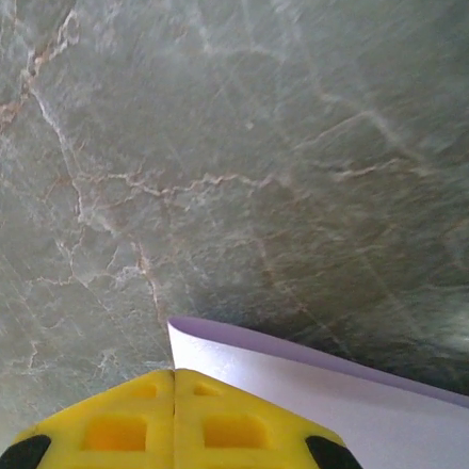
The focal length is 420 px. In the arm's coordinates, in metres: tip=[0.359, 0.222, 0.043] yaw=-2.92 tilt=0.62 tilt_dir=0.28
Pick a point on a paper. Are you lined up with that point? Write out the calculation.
Paper: pixel (420, 437)
Where the gripper would land if lowered vertically: (213, 351)
Error right in the picture ~ 0.047 m
Error up in the picture ~ -0.004 m
Picture right, in the arm's axes = (cos(yaw), sin(yaw)) = (cos(-2.92), sin(-2.92)) = (-0.976, -0.220)
Picture up, in the arm's axes = (-sin(yaw), cos(yaw)) = (0.220, -0.976)
Move = error right * picture right + error up * picture up = 0.047 * (-0.976, -0.220) + (-0.004) * (0.220, -0.976) = (-0.047, -0.006) m
Target = tip + move = (0.359, 0.222) + (-0.047, -0.006) = (0.312, 0.216) m
Length of the move = sqrt((-0.047)**2 + (-0.006)**2) = 0.047 m
Lined up (within 0.02 m)? 0.047 >= 0.02, so no
